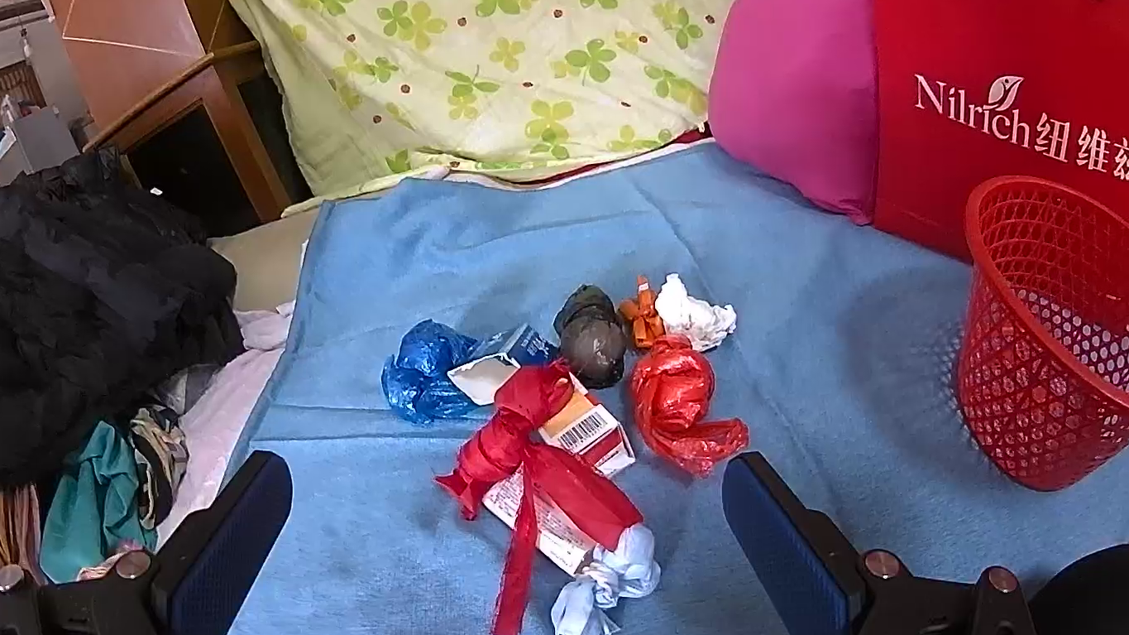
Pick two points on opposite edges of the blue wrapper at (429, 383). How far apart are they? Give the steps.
True size ≈ 9.3 cm
Edges: (429, 319), (430, 421)
Size in the image = sqrt((430 - 429)^2 + (421 - 319)^2) = 102 px
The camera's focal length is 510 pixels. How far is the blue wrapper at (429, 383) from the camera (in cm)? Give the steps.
Distance from the camera = focal length * true size / size in the image = 510 * 9.3 / 102 = 46.5 cm
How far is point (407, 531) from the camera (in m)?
0.36
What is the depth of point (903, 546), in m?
0.21
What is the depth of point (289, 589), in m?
0.34
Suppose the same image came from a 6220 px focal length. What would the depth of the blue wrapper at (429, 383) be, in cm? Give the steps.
Distance from the camera = focal length * true size / size in the image = 6220 * 9.3 / 102 = 567.1 cm
